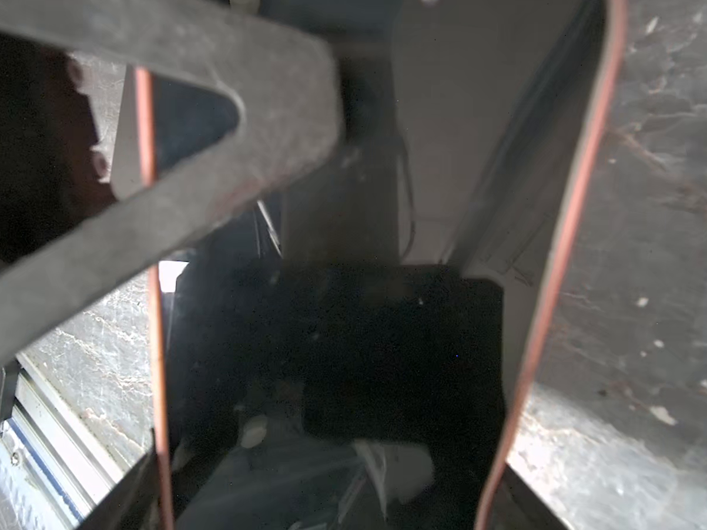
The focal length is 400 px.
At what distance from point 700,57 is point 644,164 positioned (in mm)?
29

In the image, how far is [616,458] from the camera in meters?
0.133

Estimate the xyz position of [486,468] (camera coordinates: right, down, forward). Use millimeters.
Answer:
(28, 40, 89)

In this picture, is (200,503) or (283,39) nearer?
(283,39)

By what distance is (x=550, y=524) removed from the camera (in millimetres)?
74

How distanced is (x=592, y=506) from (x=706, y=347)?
0.058 meters

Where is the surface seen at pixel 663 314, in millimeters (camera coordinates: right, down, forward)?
(90, 13, 124)

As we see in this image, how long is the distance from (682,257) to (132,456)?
288mm

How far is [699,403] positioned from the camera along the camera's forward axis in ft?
0.403

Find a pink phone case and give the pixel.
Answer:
[609, 75]

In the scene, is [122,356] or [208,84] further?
[122,356]

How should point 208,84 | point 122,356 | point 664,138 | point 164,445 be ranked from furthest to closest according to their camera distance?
1. point 122,356
2. point 664,138
3. point 164,445
4. point 208,84

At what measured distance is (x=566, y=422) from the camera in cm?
13.8

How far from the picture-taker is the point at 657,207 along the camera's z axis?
12.2cm

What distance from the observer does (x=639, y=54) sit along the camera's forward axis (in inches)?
4.71

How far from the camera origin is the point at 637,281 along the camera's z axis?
0.126 meters

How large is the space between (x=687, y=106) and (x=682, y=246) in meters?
0.037

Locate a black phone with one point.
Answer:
[485,104]

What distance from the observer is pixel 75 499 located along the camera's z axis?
0.912 feet
